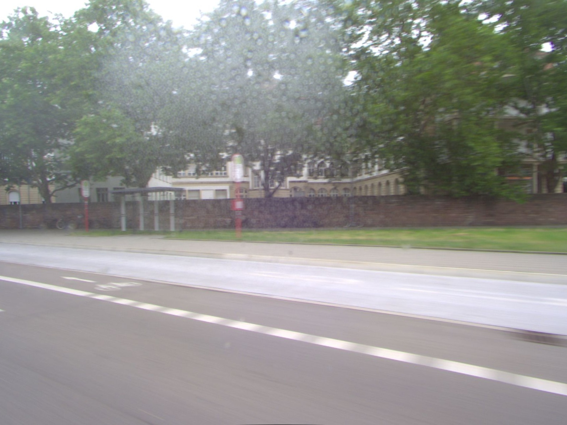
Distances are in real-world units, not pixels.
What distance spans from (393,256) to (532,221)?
75.0 ft

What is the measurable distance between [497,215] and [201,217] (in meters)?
22.7

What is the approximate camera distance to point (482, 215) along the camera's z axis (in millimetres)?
26359

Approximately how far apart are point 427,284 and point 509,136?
25.5 meters

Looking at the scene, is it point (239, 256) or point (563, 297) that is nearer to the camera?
point (563, 297)

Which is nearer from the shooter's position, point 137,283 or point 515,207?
point 137,283

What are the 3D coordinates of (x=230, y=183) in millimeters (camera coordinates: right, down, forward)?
(-8881, -4714, 58680)

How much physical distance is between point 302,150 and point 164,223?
1395 cm

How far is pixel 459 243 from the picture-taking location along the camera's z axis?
36.5 feet

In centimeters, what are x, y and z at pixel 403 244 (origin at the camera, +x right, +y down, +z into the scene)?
(395, 103, 1149)

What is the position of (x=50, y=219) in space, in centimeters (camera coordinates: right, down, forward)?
(-2101, 61, 3108)

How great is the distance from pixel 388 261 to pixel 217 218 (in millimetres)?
20263

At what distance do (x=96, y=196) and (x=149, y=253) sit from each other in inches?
1319

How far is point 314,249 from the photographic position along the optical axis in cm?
1164

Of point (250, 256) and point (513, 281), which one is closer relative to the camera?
point (513, 281)

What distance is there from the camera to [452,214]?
26336 millimetres

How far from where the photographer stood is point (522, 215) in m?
26.4

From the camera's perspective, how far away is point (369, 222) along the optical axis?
26481 millimetres

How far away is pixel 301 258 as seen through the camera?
995cm

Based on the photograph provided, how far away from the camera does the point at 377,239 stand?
44.4ft

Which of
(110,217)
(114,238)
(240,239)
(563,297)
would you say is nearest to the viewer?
(563,297)

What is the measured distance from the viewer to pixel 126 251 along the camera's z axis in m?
14.0

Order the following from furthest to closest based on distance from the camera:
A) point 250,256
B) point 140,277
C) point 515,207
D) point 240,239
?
point 515,207, point 240,239, point 250,256, point 140,277
